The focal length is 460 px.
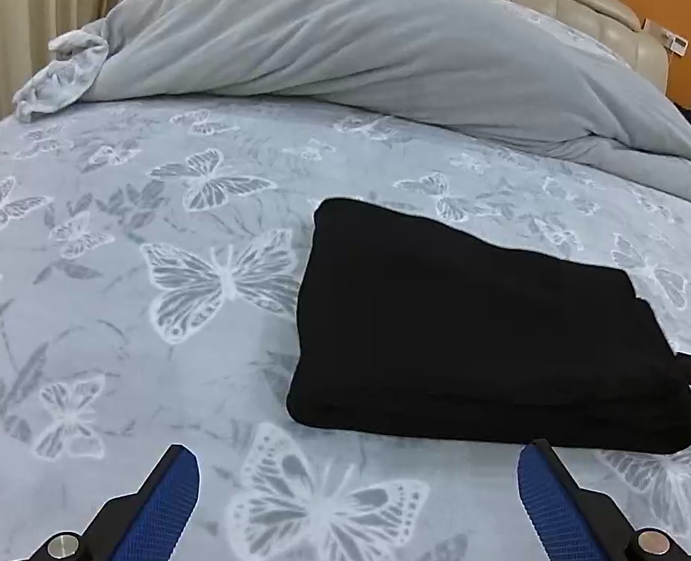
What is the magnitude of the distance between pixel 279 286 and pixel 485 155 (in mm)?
506

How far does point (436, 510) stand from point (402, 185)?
1.355 feet

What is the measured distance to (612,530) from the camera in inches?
2.71

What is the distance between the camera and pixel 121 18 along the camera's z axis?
671 millimetres

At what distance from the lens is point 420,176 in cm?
59.7

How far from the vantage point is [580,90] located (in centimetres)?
73.3

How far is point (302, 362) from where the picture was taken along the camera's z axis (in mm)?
270

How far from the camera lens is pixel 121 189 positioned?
18.20 inches

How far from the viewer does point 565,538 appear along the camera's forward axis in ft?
0.259

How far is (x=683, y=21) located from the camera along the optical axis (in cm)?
138.6

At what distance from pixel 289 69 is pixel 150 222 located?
0.413 meters

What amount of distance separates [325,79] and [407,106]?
0.148 meters

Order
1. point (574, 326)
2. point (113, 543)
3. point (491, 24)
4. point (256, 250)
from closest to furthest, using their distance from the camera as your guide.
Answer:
1. point (113, 543)
2. point (574, 326)
3. point (256, 250)
4. point (491, 24)

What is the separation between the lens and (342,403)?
0.253m

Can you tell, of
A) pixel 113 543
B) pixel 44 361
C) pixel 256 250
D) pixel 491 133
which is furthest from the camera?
pixel 491 133

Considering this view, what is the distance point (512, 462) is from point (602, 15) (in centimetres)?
176.0

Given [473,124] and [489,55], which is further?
[473,124]

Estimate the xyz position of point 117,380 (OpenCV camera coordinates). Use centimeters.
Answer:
(-15.1, 6.3, 27.2)

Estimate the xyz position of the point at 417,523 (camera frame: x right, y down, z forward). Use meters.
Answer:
(0.040, 0.135, 0.228)

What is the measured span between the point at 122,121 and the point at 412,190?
0.455 m

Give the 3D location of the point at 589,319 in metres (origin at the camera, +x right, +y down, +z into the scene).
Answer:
(0.188, 0.027, 0.317)

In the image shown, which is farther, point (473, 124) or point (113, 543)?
point (473, 124)

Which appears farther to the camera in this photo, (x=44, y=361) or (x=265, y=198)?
(x=265, y=198)
